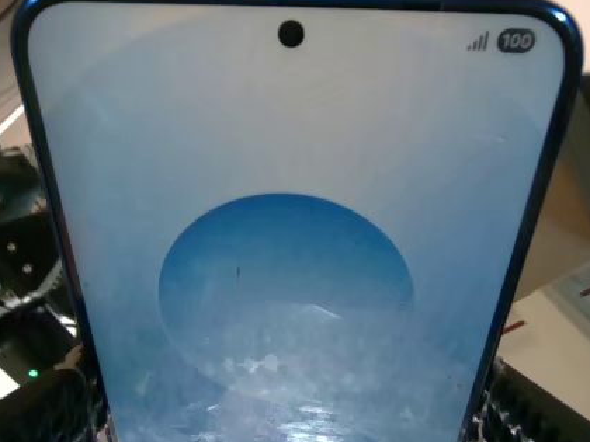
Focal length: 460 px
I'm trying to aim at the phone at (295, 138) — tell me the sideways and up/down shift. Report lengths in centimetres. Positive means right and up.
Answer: 0.2, 5.4
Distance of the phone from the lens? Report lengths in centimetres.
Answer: 6.5
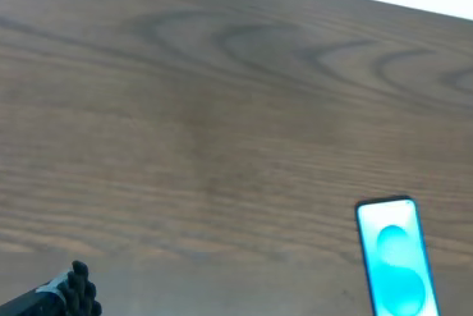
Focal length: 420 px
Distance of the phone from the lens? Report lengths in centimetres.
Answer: 46.8
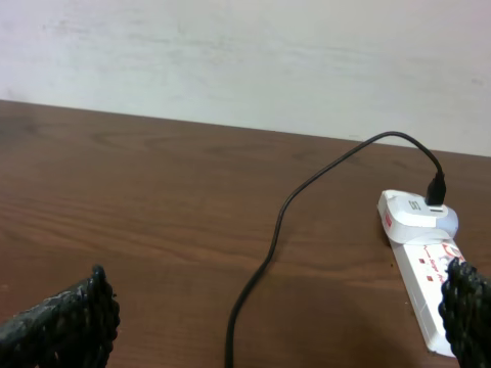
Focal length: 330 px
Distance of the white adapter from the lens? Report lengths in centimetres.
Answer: 32.6
